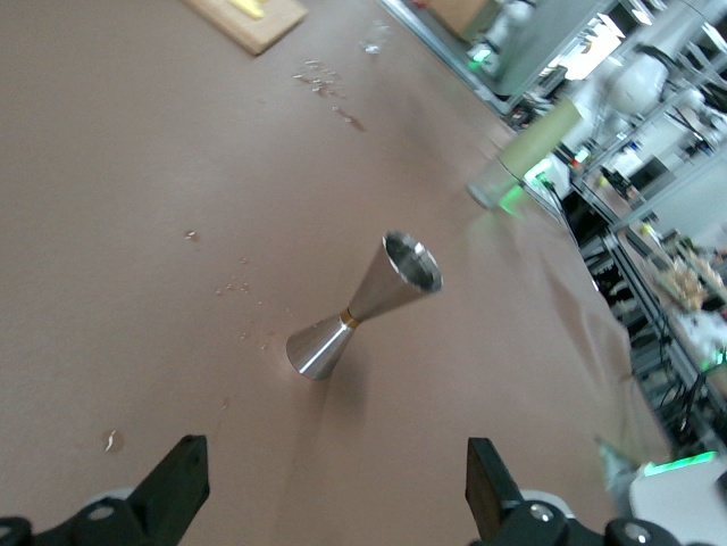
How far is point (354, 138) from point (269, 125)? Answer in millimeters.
176 mm
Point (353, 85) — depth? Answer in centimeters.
80.6 cm
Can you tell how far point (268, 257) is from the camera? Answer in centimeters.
36.7 cm
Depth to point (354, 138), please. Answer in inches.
25.7 in
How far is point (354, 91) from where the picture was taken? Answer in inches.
31.2 in
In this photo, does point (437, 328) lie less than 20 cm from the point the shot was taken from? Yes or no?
no
